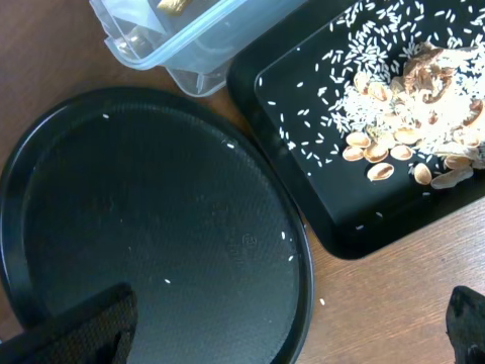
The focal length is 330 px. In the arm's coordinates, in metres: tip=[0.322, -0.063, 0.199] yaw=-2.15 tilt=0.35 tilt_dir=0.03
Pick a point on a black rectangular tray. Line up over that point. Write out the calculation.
Black rectangular tray: pixel (361, 212)
Going straight down, the gripper lands at: (338, 189)
Gap right in the image: about 0.021 m
Gap up in the image: about -0.021 m
Image right, in the arm's axes = (cos(yaw), sin(yaw)) = (cos(-2.15), sin(-2.15)) = (-0.547, -0.837)
Image up, in the arm's axes = (-sin(yaw), cos(yaw)) = (0.837, -0.547)
Move = gap right * image right + gap up * image up = 0.021 * (-0.547, -0.837) + (-0.021) * (0.837, -0.547) = (-0.029, -0.006) m
Goal = tip + move = (0.322, -0.063) + (-0.029, -0.006) = (0.293, -0.069) m
Length of the move = sqrt((-0.029)^2 + (-0.006)^2) = 0.030 m
Lined up before moving (within 0.02 m)? 0.030 >= 0.02, so no
